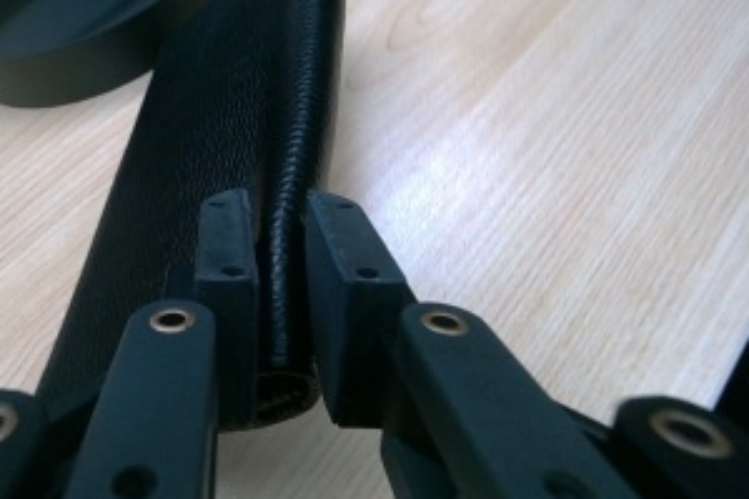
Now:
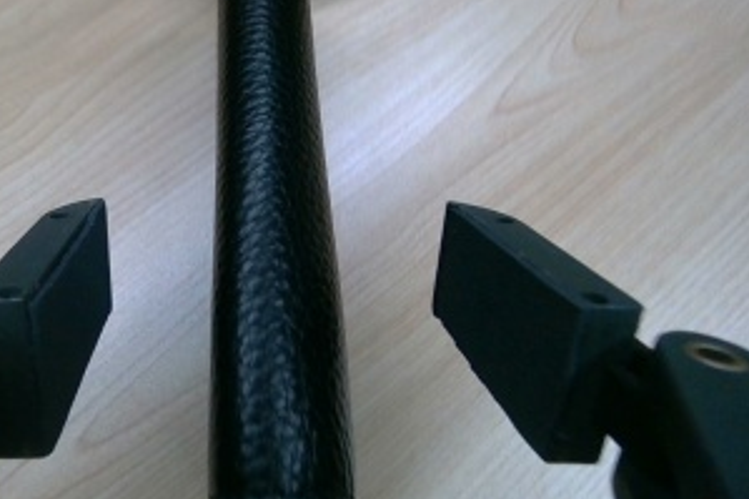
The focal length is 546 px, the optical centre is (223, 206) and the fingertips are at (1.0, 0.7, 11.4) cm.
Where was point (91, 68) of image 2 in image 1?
out of view
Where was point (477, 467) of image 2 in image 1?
out of view
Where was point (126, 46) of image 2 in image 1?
out of view
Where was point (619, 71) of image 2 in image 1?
[390, 98]
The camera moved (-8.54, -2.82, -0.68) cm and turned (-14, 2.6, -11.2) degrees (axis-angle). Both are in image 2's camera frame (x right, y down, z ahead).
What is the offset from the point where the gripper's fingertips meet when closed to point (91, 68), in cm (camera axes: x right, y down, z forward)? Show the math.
In image 1: out of view, so can't triangulate
Depth ≈ 23.8 cm
Right of the camera = (x − centre x) × depth ÷ focal length = (91 − 223) × 23.8 ÷ 546 = -5.8 cm
Down from the camera = (y − centre y) × depth ÷ focal length = (68 − 206) × 23.8 ÷ 546 = -6.0 cm
Offset = (right, down, depth) − fingertips = (-5.8, -6.0, 23.8) − (1.0, 0.7, 11.4) = (-6.8, -6.7, 12.4) cm
If I closed now, would that point be between the fingertips? no
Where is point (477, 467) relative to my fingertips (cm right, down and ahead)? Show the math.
In image 1: out of view, so can't triangulate
Depth ≈ 15.1 cm
Right of the camera = (x − centre x) × depth ÷ focal length = (477 − 223) × 15.1 ÷ 546 = 7.0 cm
Down from the camera = (y − centre y) × depth ÷ focal length = (467 − 206) × 15.1 ÷ 546 = 7.2 cm
Offset = (right, down, depth) − fingertips = (7.0, 7.2, 15.1) − (1.0, 0.7, 11.4) = (6.0, 6.5, 3.7) cm
If I closed now, would that point be between the fingertips? no
